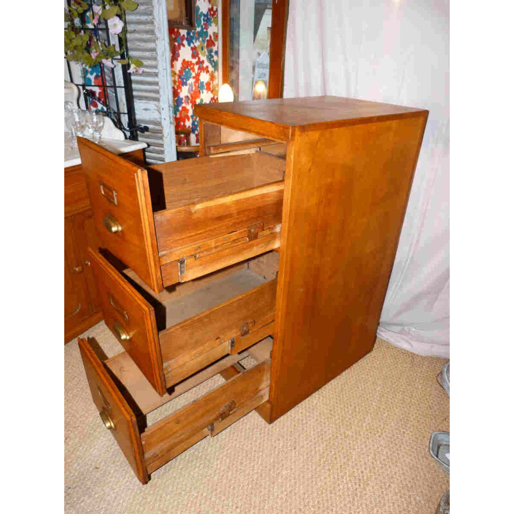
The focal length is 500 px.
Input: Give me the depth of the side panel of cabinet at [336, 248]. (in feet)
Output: 5.1 feet
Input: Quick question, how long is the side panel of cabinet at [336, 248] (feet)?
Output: 3.2 feet
